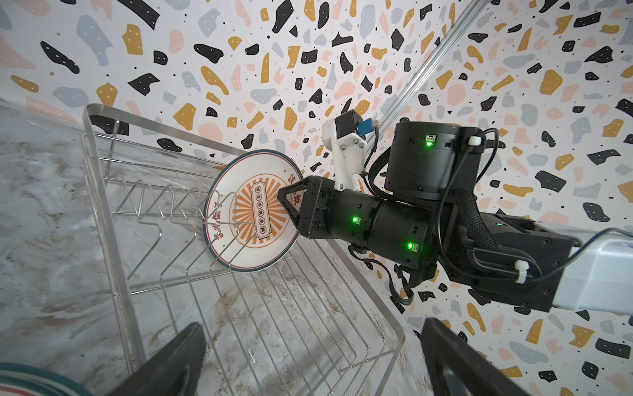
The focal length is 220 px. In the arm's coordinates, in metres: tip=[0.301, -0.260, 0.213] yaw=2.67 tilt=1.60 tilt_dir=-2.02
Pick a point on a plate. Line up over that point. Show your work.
Plate: at (251, 233)
Spot straight below the gripper: below the image
Error right in the image ≈ -0.020 m
Error up in the image ≈ 0.230 m
Image right, in the arm's axes = (cos(yaw), sin(yaw)) = (cos(2.67), sin(2.67)) = (-0.891, 0.454)
Image up, in the arm's axes = (-sin(yaw), cos(yaw)) = (-0.454, -0.891)
Move = error right × image right + error up × image up = -0.020 × (-0.891, 0.454) + 0.230 × (-0.454, -0.891) = (-0.087, -0.214) m
New position = tip + move = (0.301, -0.260) + (-0.087, -0.214) = (0.214, -0.474) m
Length of the move = √((-0.087)² + (-0.214)²) = 0.231 m
Lined up already (within 0.02 m)? 0.231 ≥ 0.02, so no
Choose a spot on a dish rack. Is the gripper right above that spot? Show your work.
Dish rack: at (304, 332)
Spot straight below the gripper: below the image
Error right in the image ≈ 0.133 m
Error up in the image ≈ 0.188 m
Image right, in the arm's axes = (cos(yaw), sin(yaw)) = (cos(2.67), sin(2.67)) = (-0.891, 0.454)
Image up, in the arm's axes = (-sin(yaw), cos(yaw)) = (-0.454, -0.891)
Move = error right × image right + error up × image up = 0.133 × (-0.891, 0.454) + 0.188 × (-0.454, -0.891) = (-0.204, -0.107) m
New position = tip + move = (0.301, -0.260) + (-0.204, -0.107) = (0.097, -0.367) m
Length of the move = √((-0.204)² + (-0.107)²) = 0.230 m
Lined up (within 0.02 m)? 0.230 ≥ 0.02, so no
